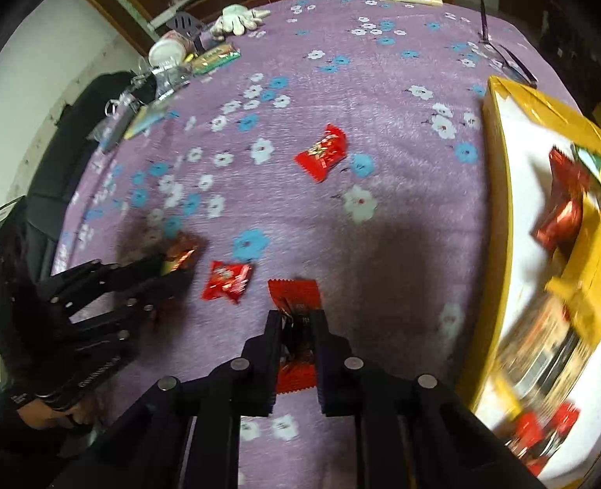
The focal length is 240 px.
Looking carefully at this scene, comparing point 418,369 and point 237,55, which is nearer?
point 418,369

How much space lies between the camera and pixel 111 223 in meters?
0.248

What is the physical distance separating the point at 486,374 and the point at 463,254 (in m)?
0.079

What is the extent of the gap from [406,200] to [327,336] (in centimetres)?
10.5

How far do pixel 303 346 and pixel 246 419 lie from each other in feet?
0.241

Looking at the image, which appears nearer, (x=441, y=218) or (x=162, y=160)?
(x=441, y=218)

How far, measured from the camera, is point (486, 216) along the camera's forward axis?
127mm

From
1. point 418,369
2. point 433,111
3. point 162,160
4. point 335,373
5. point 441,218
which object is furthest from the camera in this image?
point 162,160

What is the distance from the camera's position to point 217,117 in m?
0.234

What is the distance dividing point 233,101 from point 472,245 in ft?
0.906

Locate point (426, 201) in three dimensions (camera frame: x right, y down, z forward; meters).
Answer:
(0.085, -0.029, 0.144)

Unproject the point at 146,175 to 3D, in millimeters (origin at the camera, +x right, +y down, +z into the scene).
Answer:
(-171, -79, 220)

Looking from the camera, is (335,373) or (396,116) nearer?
(335,373)

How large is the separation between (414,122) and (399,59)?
116mm

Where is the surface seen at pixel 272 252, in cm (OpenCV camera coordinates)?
(-2.0, 0.5, 16.4)

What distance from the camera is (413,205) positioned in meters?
0.146

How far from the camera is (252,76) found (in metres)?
0.250

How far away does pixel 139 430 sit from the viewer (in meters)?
0.043

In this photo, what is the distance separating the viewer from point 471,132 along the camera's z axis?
0.148 meters

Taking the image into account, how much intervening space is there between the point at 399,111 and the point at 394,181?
7.7cm

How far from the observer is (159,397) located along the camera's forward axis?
0.181 feet

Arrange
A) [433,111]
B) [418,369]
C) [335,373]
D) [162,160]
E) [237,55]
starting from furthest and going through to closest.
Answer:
[237,55]
[162,160]
[433,111]
[418,369]
[335,373]

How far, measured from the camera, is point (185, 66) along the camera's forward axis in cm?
29.6
